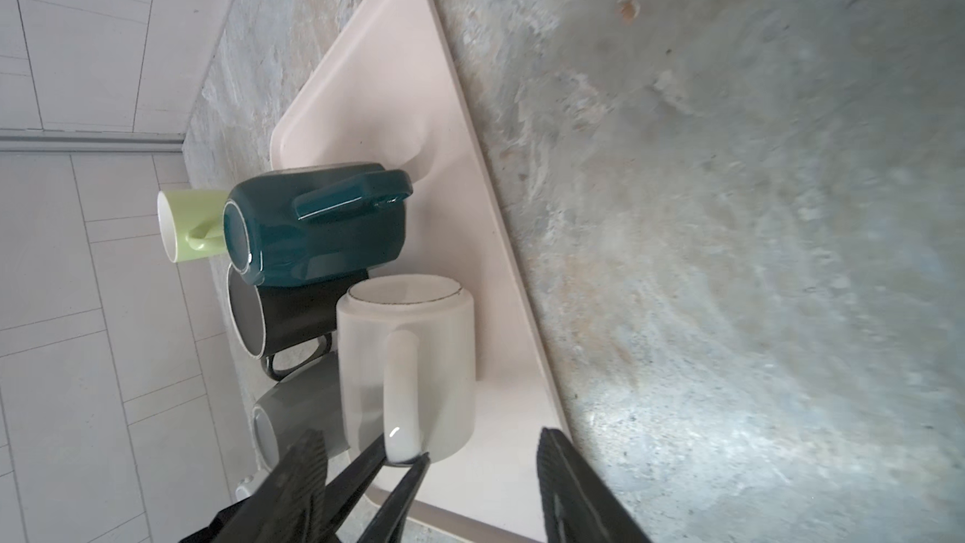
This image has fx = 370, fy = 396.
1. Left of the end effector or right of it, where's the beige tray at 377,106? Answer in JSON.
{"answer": "left"}
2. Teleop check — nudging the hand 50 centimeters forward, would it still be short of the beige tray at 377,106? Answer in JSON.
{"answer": false}
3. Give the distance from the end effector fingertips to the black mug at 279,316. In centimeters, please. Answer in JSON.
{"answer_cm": 22.3}
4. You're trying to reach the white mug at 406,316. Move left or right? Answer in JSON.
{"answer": "left"}
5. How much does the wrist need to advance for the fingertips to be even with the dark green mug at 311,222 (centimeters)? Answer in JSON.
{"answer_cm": 15.2}
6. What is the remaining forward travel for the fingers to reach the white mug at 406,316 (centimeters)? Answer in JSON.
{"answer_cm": 9.5}
